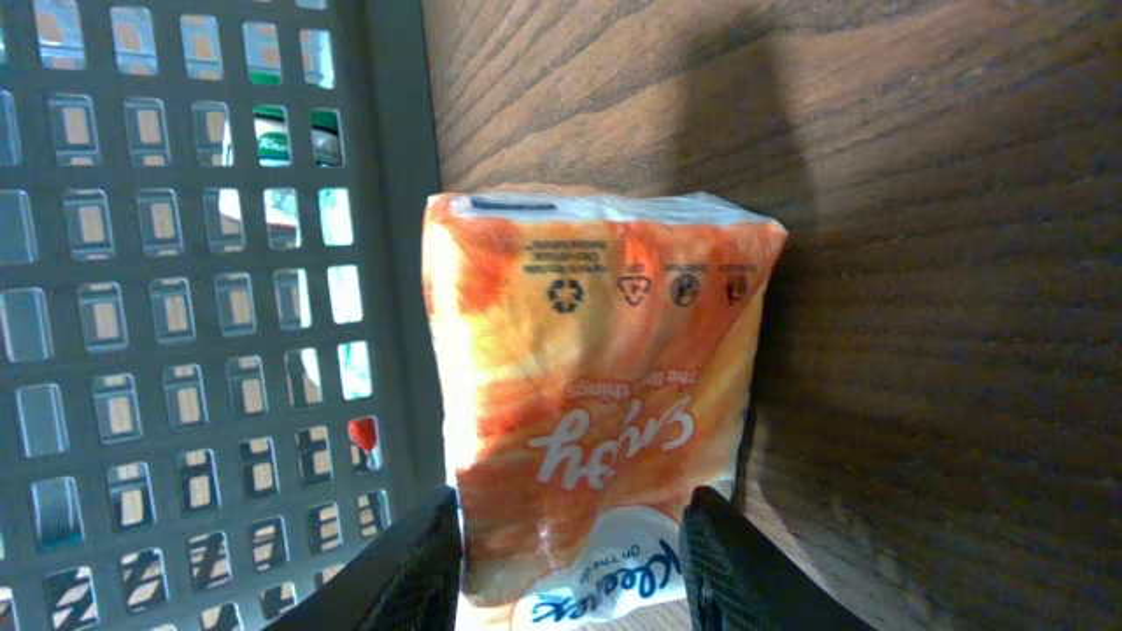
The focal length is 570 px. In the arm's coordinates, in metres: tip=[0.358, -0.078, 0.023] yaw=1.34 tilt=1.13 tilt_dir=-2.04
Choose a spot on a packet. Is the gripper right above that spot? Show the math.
Packet: pixel (593, 291)
Where the gripper would land: (559, 517)
Offset right in the image ≈ 0.012 m
Offset up in the image ≈ 0.041 m
Image right, in the arm's axes = (cos(yaw), sin(yaw)) = (cos(1.34), sin(1.34)) = (0.229, 0.973)
Image up, in the arm's axes = (-sin(yaw), cos(yaw)) = (-0.973, 0.229)
Move = offset right × image right + offset up × image up = 0.012 × (0.229, 0.973) + 0.041 × (-0.973, 0.229) = (-0.037, 0.021) m
Target = tip + move = (0.358, -0.078) + (-0.037, 0.021) = (0.321, -0.057) m
Distance to move = √((-0.037)² + 0.021²) = 0.043 m
Lined up (within 0.02 m)? 0.043 ≥ 0.02, so no
